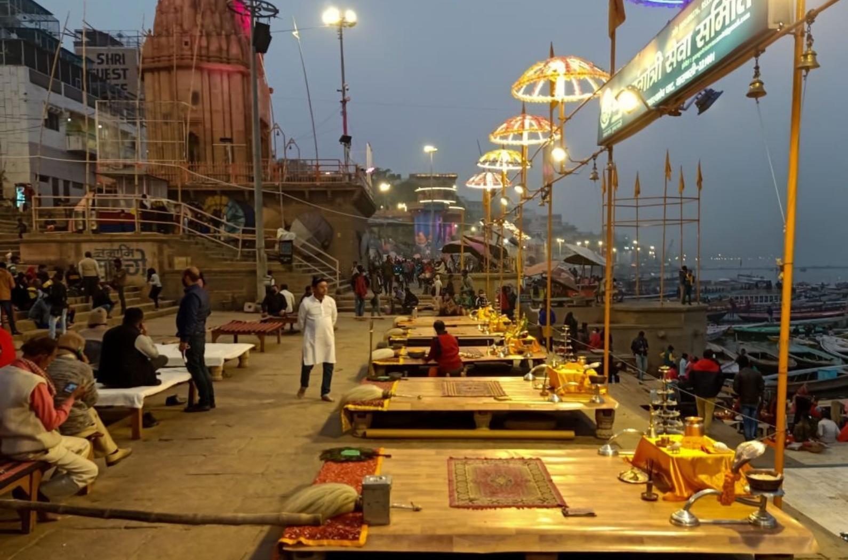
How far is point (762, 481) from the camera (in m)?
3.805
